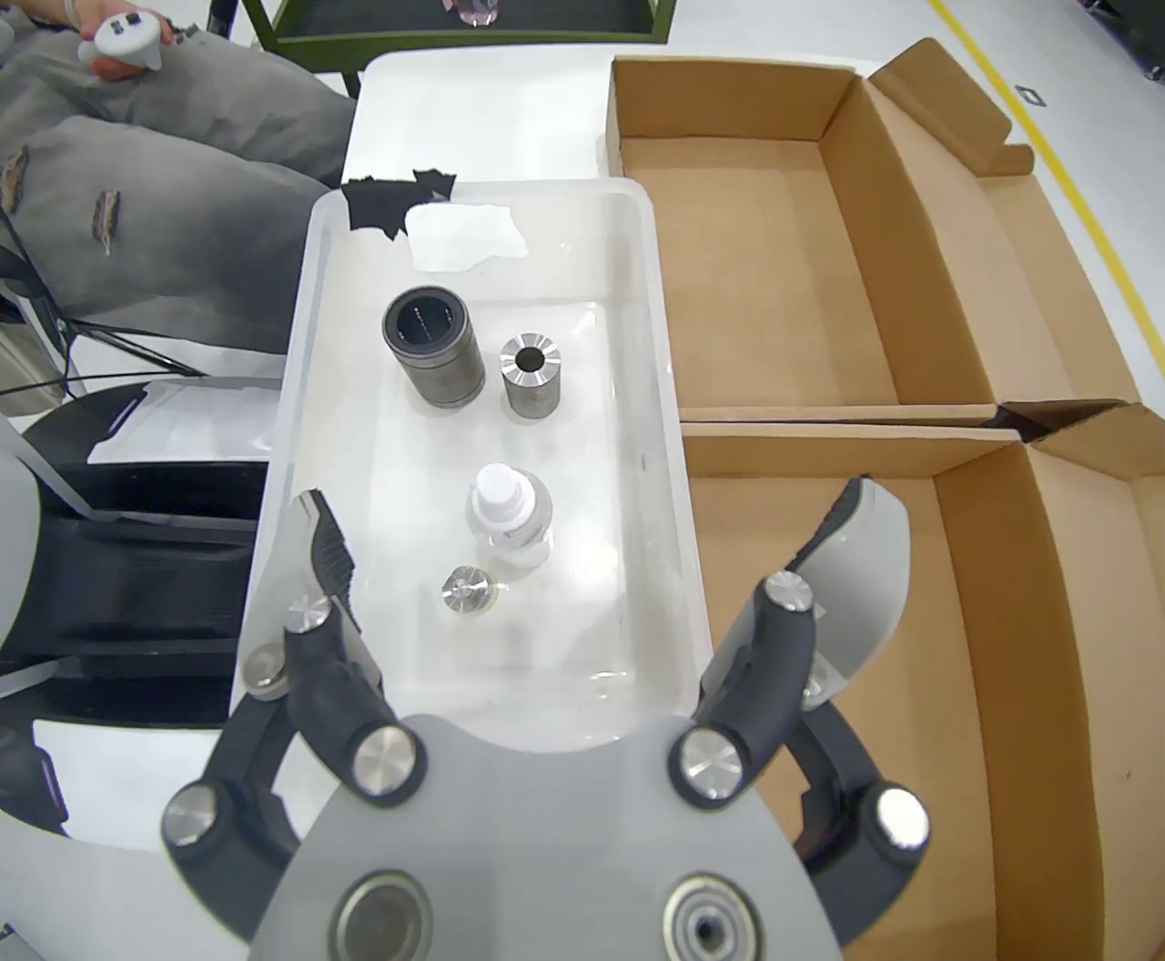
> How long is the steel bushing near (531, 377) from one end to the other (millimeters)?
Around 59 millimeters.
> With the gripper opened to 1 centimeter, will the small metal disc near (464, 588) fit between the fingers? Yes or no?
No.
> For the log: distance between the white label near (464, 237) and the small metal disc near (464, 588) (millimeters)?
Around 219 millimeters.
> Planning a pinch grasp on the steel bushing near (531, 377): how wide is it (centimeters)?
Around 3.5 centimeters.
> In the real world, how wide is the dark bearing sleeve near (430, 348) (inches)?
Around 1.9 inches.
